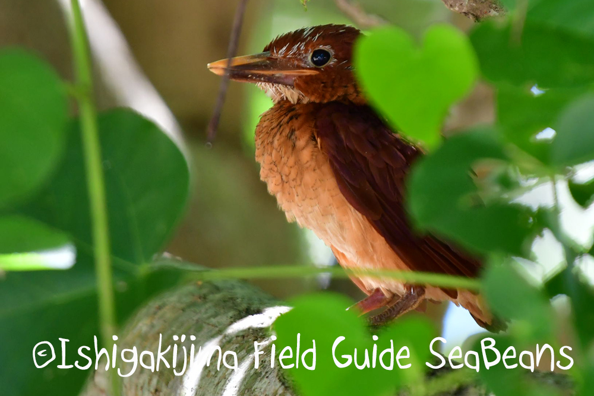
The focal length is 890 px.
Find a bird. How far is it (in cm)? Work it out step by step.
Pixel: (347, 171)
Edges: (269, 43), (487, 328)
Size in pixels = sqrt((487 - 269)^2 + (328 - 43)^2) = 359 px
Physical size ≈ 17.5 cm
Distance from the camera = focal length * physical size / size in pixels = 890 * 17.5 / 359 = 43.4 cm
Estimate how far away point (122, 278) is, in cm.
25.6
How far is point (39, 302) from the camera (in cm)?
25.6
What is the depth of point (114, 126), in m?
0.260
